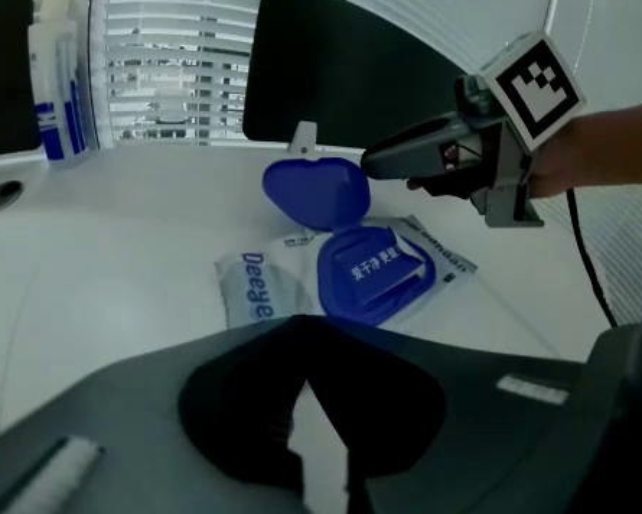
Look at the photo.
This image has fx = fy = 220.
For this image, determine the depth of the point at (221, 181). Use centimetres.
22.2 centimeters, roughly.
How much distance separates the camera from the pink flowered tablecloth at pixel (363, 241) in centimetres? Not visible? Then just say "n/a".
n/a
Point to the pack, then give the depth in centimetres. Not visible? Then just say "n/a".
(250, 286), 13.2 centimeters
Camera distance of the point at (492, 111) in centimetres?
11.4 centimeters.
